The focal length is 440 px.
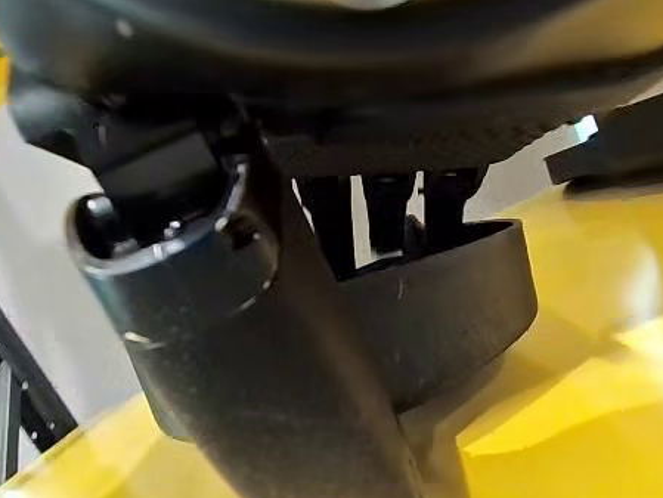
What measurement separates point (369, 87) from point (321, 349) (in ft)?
0.110

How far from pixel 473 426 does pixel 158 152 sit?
111mm

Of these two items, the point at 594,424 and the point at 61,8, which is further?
the point at 594,424

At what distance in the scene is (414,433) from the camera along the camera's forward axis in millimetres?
134

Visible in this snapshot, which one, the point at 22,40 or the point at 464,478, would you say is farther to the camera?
the point at 464,478

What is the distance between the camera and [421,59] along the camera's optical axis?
0.052 meters

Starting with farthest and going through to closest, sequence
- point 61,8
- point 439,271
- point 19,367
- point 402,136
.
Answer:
point 19,367, point 439,271, point 402,136, point 61,8

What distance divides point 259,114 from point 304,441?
0.145 ft

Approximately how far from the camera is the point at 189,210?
0.184 ft

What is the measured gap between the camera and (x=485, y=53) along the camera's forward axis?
0.174ft

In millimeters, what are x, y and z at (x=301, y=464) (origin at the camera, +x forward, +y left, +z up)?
(60, 4, -30)

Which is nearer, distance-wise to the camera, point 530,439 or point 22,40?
point 22,40

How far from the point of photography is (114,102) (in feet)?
0.179

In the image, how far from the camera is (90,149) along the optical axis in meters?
0.054

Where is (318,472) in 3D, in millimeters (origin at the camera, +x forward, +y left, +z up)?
(61, 2, -32)

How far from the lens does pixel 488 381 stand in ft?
0.462

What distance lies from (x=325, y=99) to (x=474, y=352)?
7.3cm

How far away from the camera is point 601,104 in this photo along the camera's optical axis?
63 mm

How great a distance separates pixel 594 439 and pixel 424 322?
48 mm

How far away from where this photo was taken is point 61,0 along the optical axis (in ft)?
0.154

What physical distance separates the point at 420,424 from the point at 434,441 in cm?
1.1

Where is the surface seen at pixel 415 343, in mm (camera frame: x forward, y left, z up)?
(97, -19, -21)

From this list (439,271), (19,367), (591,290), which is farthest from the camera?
(19,367)
